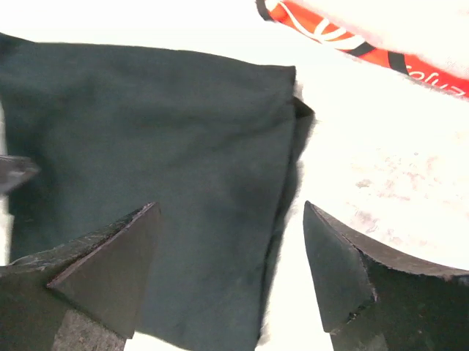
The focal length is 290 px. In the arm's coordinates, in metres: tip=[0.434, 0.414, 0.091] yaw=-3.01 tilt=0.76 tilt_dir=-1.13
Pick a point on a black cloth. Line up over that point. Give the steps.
Black cloth: pixel (126, 127)
Where the gripper would land: (259, 185)
Gap right in the image ≈ -0.107 m
Gap up in the image ≈ 0.042 m
Image right, in the arm's axes = (cos(yaw), sin(yaw)) = (cos(-3.01), sin(-3.01)) = (-0.991, -0.131)
Image up, in the arm's axes = (-sin(yaw), cos(yaw)) = (0.131, -0.991)
Move = gap right × image right + gap up × image up = -0.107 × (-0.991, -0.131) + 0.042 × (0.131, -0.991) = (0.112, -0.028) m
Target = tip + move = (0.434, 0.414) + (0.112, -0.028) = (0.546, 0.386) m
Length of the move = √(0.112² + (-0.028)²) = 0.115 m
Already lined up (within 0.02 m)? 0.115 ≥ 0.02, so no
